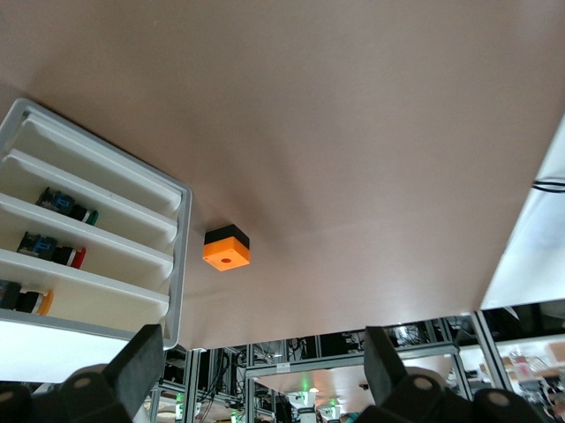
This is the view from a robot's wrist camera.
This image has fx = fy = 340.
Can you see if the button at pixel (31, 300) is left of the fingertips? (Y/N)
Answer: Y.
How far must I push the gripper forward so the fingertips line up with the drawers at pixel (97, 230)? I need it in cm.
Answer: About 30.8 cm.
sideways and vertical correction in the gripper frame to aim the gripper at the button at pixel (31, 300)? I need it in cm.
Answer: Left: 32.3 cm / down: 7.3 cm.
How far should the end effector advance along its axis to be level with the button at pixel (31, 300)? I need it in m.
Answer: About 0.273 m.
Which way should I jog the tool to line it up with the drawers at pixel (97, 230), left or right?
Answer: Left.
